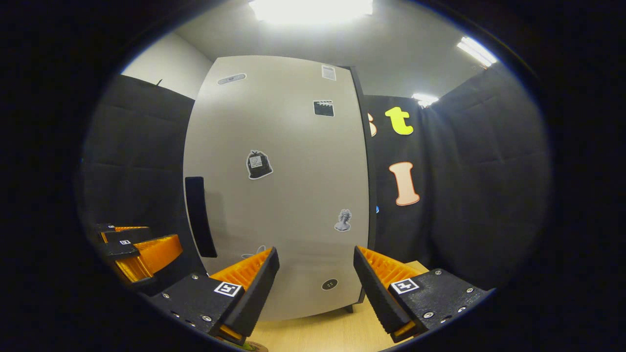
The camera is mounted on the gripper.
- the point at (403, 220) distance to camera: 72.8 cm
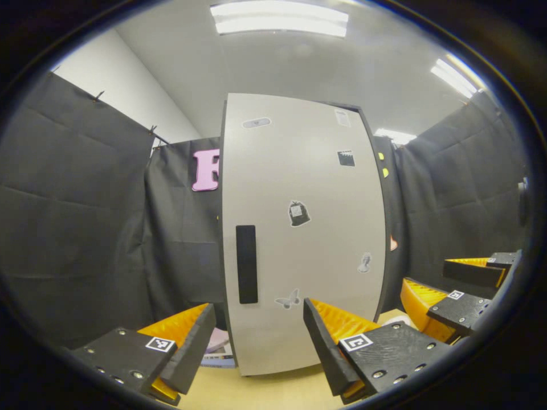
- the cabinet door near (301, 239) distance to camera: 38.7 cm
